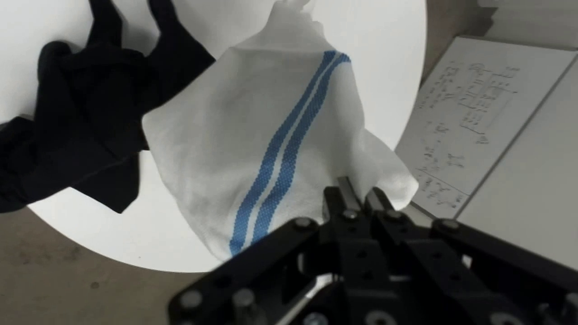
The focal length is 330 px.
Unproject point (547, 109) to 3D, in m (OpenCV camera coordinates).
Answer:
(0.974, -0.207, 1.258)

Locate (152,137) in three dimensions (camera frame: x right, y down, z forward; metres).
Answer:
(-0.085, -0.016, 0.203)

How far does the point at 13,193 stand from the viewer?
0.36m

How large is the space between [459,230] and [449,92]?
167.5cm

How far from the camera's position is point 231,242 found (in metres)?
0.18

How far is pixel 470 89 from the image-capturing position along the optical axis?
1518 mm

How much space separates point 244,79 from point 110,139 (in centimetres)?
23.5

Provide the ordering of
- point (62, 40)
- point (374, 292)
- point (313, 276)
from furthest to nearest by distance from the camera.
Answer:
point (62, 40) > point (313, 276) > point (374, 292)

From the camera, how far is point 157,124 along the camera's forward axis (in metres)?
0.21

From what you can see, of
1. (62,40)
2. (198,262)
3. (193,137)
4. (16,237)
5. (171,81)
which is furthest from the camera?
(16,237)

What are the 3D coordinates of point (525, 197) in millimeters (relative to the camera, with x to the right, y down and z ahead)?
(858, 123, 1210)

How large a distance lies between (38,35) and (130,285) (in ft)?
4.08

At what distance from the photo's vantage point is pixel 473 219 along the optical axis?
52.11 inches

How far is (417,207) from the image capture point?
5.138ft

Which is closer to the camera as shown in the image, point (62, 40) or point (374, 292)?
point (374, 292)

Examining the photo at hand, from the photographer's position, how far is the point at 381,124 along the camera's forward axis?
829 mm

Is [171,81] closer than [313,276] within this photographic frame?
No

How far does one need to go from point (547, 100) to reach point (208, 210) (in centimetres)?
151.9

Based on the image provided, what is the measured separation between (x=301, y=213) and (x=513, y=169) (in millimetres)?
1392

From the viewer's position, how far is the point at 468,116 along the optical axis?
1479 millimetres

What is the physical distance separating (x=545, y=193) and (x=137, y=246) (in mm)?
1310

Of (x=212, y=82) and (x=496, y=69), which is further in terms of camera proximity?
(x=496, y=69)

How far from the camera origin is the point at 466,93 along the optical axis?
152.4cm
